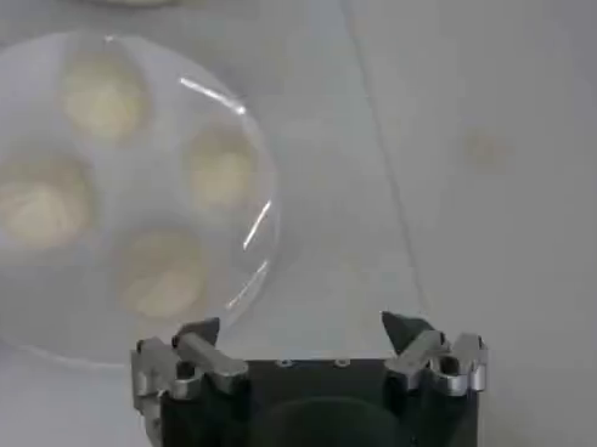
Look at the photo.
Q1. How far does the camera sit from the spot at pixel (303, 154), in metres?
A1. Depth: 0.513 metres.

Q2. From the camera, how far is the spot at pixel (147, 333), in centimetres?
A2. I'd estimate 36.0 centimetres.

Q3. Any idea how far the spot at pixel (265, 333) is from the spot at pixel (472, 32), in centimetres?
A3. Roughly 41.4 centimetres in a straight line.

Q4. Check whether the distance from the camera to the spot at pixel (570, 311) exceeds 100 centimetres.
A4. No

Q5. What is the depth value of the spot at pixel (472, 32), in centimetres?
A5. Close to 45.9 centimetres.

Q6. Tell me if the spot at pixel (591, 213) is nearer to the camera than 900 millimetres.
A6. Yes

